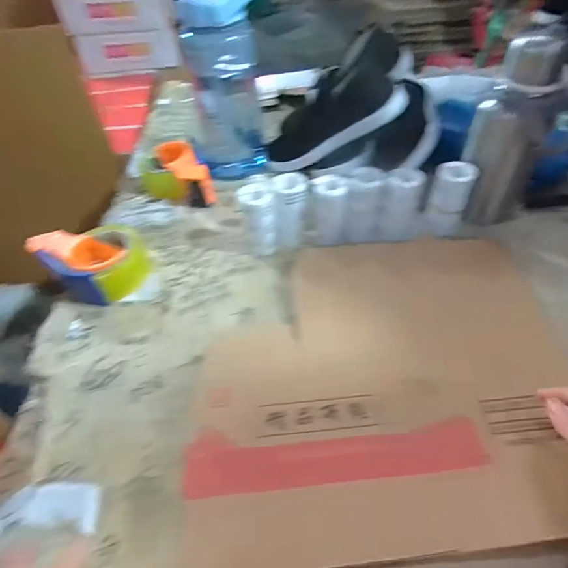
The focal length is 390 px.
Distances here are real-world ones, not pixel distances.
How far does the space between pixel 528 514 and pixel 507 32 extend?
4.594 ft

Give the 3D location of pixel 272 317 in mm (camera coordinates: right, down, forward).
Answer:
(-15, 44, 501)

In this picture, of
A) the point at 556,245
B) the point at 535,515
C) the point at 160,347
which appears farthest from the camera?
the point at 556,245

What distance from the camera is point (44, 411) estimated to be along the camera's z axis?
41.6 centimetres

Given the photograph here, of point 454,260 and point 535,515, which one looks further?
point 454,260

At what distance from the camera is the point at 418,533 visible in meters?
0.355

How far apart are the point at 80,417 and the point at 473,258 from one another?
0.512 meters

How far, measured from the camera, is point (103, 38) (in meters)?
1.317

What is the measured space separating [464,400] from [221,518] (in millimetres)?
270

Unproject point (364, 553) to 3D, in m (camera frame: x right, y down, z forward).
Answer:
(0.073, 0.245, 0.350)

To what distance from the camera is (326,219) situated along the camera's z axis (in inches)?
22.07

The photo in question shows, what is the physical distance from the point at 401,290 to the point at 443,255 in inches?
2.87

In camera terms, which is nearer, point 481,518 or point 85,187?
point 481,518

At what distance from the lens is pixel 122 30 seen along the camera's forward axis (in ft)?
4.281

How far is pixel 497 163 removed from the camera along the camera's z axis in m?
0.528

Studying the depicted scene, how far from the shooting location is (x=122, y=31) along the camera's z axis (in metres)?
1.306

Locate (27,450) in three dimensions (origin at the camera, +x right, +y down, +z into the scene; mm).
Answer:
(-269, 174, 404)

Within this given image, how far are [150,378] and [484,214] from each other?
53.7 centimetres

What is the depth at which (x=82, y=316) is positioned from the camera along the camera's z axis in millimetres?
511

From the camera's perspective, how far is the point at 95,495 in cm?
36.8

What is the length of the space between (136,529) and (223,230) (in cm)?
40.1

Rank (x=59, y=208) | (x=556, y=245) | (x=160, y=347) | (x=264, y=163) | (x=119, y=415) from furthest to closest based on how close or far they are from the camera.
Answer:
(x=59, y=208) > (x=264, y=163) > (x=556, y=245) > (x=160, y=347) > (x=119, y=415)

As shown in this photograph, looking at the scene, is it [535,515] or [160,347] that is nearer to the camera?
[535,515]
